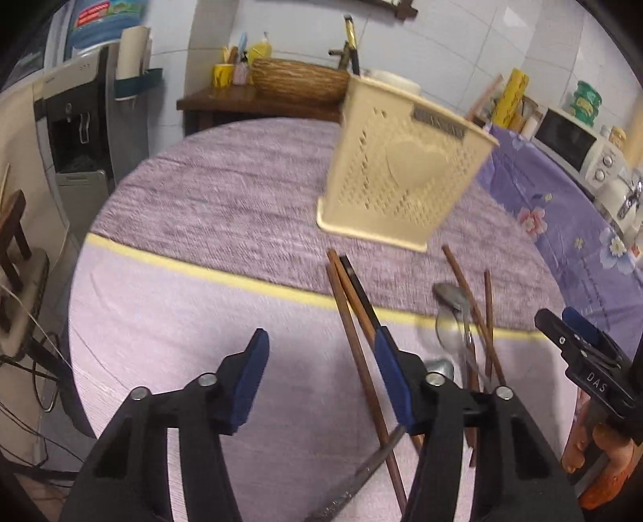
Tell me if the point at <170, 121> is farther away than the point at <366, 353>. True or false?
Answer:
true
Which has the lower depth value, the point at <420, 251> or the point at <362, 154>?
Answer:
the point at <362, 154>
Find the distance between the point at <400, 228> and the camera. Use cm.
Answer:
about 25.0 cm
